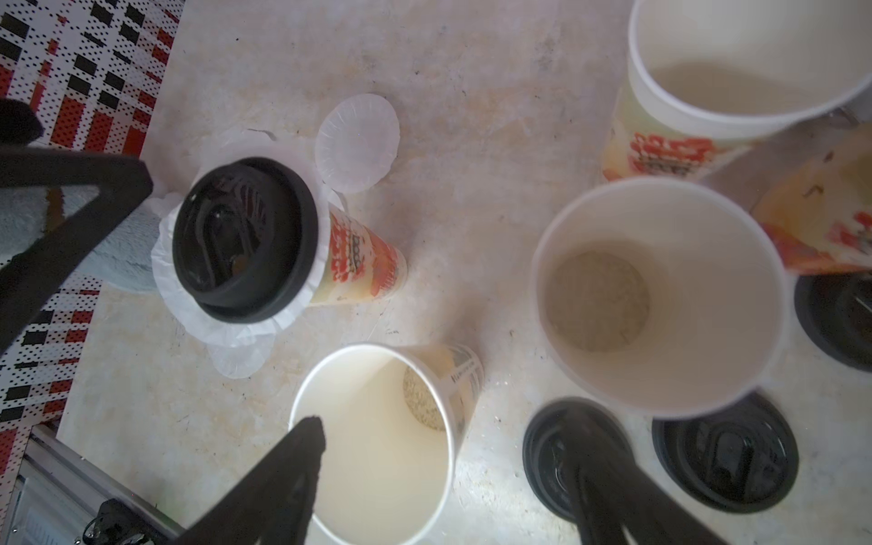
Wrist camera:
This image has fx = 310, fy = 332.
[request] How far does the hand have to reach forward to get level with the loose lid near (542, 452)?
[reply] The loose lid near (542, 452): 0.106 metres.
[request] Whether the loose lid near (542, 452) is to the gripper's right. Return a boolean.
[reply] True
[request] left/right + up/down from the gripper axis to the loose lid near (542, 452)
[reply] It's 0.087 metres right and 0.160 metres down.
